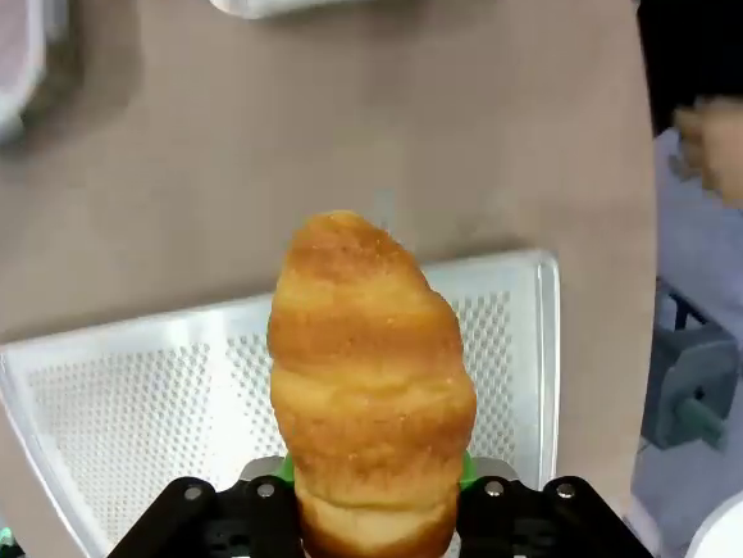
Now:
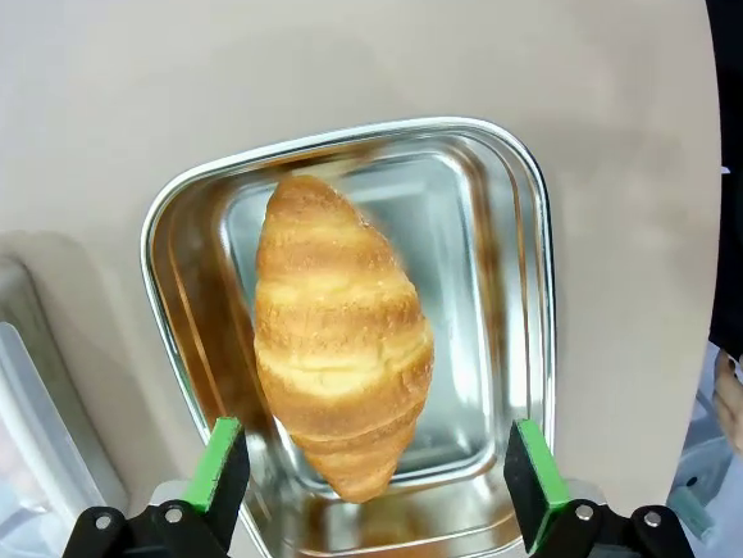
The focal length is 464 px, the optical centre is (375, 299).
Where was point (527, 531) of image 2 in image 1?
on the gripper
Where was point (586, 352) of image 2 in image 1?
out of view
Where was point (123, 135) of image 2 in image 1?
out of view
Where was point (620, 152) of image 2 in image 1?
out of view
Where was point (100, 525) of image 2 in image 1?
on the gripper
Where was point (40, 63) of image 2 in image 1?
out of view
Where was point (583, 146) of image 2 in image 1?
out of view
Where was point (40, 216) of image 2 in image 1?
out of view
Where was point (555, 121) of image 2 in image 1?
out of view
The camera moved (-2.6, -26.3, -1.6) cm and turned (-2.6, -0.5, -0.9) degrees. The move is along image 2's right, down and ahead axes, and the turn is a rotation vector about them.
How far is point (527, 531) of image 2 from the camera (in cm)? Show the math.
In image 1: it moves with the camera, so can't triangulate
Depth ≈ 10.4 cm
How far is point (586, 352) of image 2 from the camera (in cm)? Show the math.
In image 1: out of view, so can't triangulate
Depth ≈ 21.1 cm
